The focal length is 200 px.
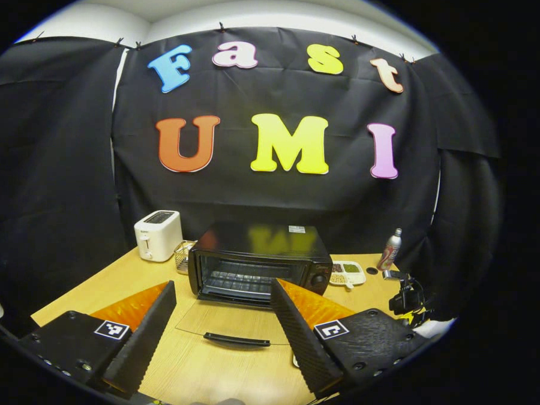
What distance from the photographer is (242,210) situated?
0.784m

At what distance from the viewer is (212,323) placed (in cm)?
34.6

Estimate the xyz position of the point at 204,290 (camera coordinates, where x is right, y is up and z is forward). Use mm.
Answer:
(-156, -255, 419)

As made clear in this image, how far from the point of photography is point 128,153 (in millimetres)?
707

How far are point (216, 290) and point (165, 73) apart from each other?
1068 mm

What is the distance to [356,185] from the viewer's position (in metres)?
0.770

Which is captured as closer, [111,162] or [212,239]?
[212,239]

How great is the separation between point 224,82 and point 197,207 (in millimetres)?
653

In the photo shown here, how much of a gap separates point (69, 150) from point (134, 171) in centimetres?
35.7

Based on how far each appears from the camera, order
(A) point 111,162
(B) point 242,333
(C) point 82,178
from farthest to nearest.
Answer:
1. (A) point 111,162
2. (C) point 82,178
3. (B) point 242,333

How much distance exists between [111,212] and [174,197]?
35.9 centimetres

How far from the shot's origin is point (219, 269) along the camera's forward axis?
50.4 centimetres

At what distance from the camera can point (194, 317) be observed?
1.167 ft

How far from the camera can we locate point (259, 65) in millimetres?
655

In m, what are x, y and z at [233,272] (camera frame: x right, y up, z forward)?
(-0.096, -0.225, 0.506)

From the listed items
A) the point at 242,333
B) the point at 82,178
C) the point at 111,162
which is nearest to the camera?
the point at 242,333

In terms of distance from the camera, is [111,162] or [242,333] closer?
[242,333]

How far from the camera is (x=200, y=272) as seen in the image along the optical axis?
39.4cm

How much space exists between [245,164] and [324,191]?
1.135 feet

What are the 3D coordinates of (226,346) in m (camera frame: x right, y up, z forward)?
(-0.067, -0.341, 0.284)

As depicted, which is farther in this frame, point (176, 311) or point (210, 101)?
point (210, 101)

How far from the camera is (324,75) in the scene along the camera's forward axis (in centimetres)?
67.9

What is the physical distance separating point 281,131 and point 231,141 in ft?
0.684
